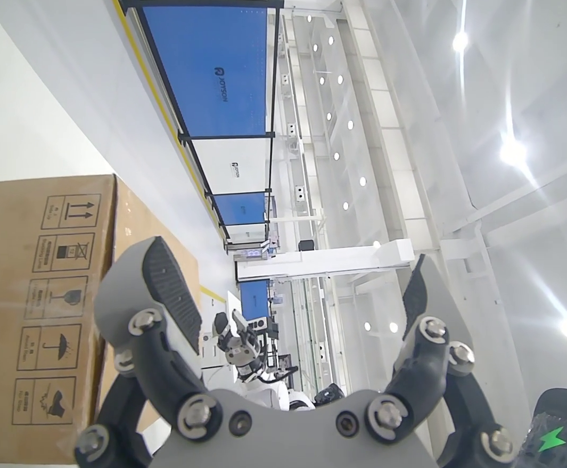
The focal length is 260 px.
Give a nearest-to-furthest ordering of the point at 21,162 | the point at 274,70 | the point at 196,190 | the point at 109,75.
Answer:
the point at 21,162
the point at 109,75
the point at 274,70
the point at 196,190

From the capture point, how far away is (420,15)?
7022 millimetres

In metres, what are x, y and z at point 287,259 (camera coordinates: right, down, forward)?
(0.148, 0.788, 7.812)

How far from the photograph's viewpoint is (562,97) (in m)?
3.818

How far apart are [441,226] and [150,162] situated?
8.396 m

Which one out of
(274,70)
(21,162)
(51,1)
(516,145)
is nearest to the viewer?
(21,162)

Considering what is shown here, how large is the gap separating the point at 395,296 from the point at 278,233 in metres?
4.436

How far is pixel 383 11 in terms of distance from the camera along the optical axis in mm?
8209

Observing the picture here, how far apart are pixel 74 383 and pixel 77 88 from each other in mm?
1770

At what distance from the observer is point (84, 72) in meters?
1.425

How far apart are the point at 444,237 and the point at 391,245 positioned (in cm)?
201.4

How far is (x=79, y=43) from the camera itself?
1370 millimetres

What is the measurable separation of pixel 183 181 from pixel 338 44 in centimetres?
939.9

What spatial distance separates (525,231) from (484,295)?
103.08 inches

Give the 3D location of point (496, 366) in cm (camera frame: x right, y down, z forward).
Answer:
(526.6, 326.8, 564.6)

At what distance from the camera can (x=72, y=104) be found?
4.380 feet

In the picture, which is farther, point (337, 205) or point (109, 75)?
point (337, 205)

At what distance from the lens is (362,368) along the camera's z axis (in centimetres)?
882.7

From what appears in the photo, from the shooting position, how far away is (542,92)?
4177mm

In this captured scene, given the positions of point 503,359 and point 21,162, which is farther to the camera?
point 503,359

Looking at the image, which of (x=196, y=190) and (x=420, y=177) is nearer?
(x=196, y=190)

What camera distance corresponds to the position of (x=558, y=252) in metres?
4.251

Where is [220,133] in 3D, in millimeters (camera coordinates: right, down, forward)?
(-771, -1240, 3187)
